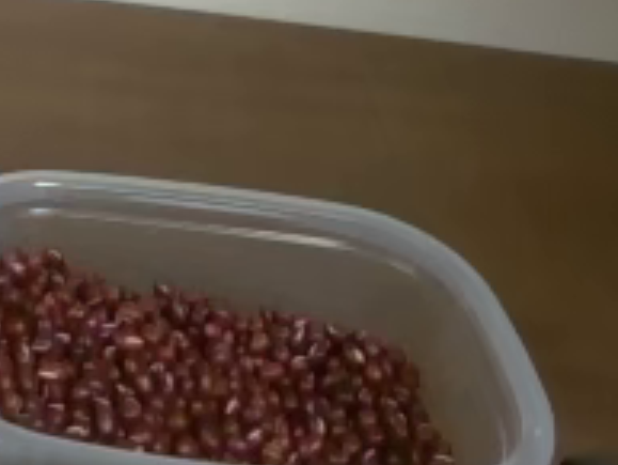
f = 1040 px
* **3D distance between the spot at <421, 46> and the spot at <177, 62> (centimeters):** 16.7
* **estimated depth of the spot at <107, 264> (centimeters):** 31.8
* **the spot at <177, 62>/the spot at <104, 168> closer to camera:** spot at <104, 168>
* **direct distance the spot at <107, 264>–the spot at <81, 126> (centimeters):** 18.1
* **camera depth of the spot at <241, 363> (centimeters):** 31.7
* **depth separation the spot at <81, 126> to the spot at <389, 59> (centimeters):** 14.4
